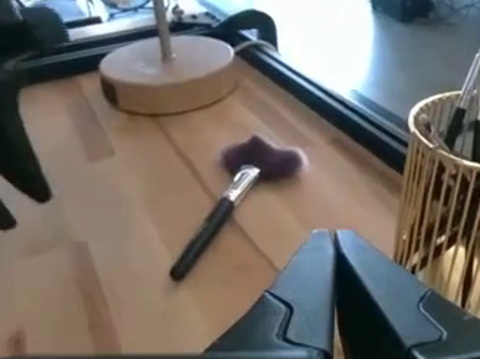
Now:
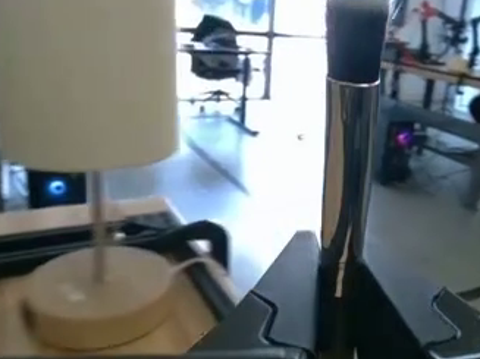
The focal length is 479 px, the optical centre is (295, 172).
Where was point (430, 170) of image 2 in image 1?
[453, 2]
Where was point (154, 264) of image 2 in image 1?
[214, 44]
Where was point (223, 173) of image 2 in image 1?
hidden
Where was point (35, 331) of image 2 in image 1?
[118, 104]
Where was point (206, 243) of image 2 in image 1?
[256, 32]
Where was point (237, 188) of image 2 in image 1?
hidden
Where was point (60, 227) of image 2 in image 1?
[112, 33]
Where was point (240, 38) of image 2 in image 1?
out of view
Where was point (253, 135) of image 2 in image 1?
out of view
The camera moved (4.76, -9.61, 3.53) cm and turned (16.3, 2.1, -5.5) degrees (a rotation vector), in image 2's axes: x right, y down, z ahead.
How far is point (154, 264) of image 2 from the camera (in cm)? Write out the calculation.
Match in image 1: (214, 44)
Lens distortion: small
Without the rotation = (214, 44) rotated by (-16.3, -2.1, 5.5) degrees = (205, 175)
Shift in y = 175 − 264 = -89 px
Pixels from centre = 175 − 172 = 3 px
Depth = (focal length × move down − pixels from centre × move ahead) ÷ shift = (479 × (-9.61) − 3 × 3.53) ÷ (-89) = (-4603.19 − 10.59) ÷ (-89) = -4613.78 ÷ (-89) = 51.8 cm
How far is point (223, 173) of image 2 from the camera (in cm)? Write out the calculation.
Match in image 1: hidden, so can't triangulate
Depth ≈ 344.4 cm
